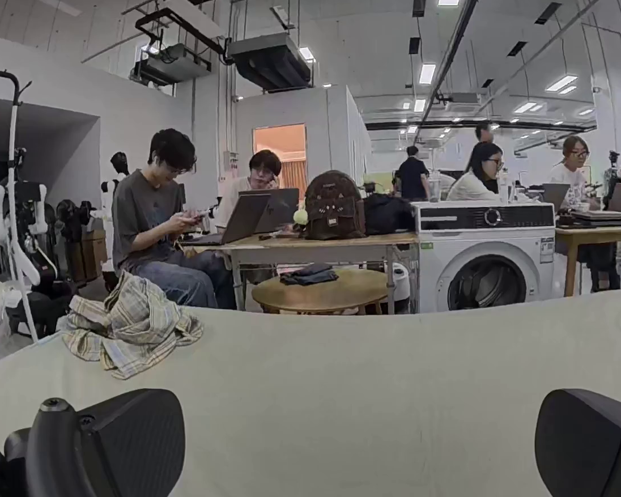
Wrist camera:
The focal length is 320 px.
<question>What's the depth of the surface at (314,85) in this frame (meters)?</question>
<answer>The camera is 6.576 meters from the surface at (314,85).</answer>
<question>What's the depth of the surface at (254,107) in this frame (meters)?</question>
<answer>The camera is 6.103 meters from the surface at (254,107).</answer>
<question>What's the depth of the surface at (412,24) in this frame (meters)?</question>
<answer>The camera is 5.670 meters from the surface at (412,24).</answer>
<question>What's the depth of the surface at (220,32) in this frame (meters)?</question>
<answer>The camera is 3.958 meters from the surface at (220,32).</answer>
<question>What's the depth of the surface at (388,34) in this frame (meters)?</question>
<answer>The camera is 5.998 meters from the surface at (388,34).</answer>
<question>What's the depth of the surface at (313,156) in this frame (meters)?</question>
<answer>The camera is 6.114 meters from the surface at (313,156).</answer>
